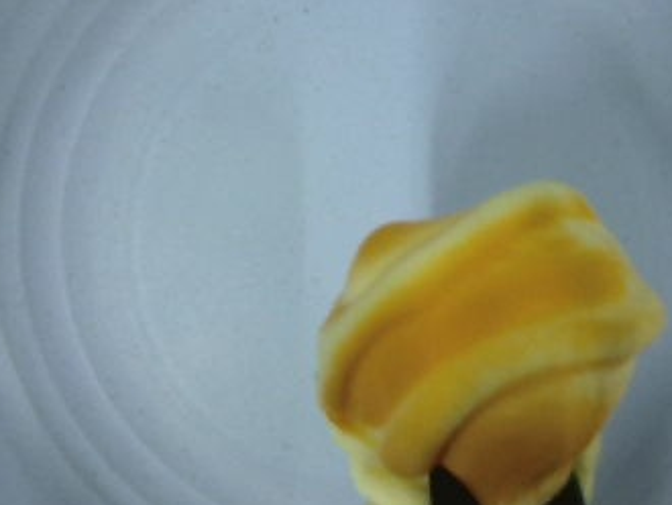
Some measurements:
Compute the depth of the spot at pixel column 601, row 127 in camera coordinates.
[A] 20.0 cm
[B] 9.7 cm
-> [A]
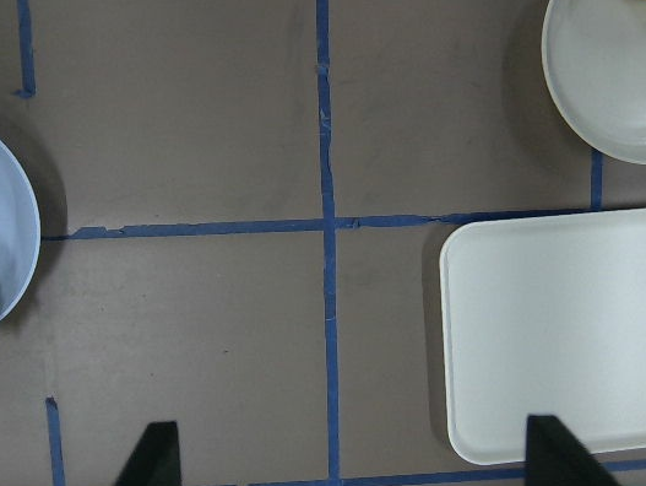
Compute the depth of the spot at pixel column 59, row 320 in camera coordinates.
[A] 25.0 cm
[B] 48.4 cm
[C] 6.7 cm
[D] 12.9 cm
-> [B]
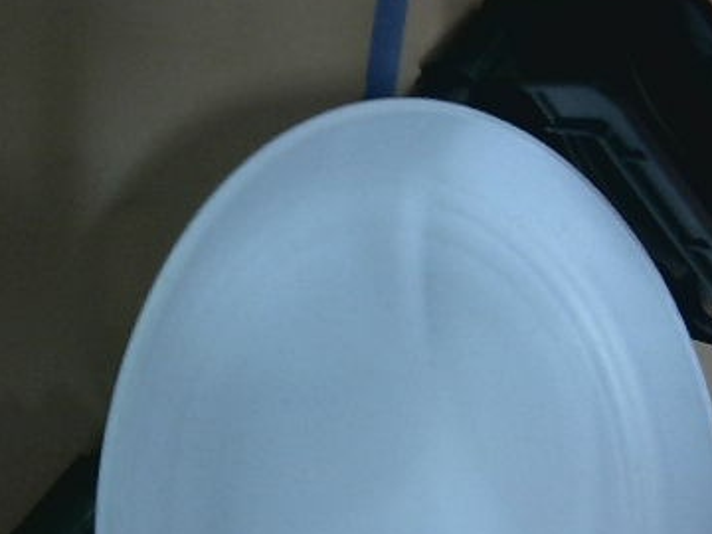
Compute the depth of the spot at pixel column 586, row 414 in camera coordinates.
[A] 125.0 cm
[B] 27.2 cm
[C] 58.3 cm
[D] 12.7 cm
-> [B]
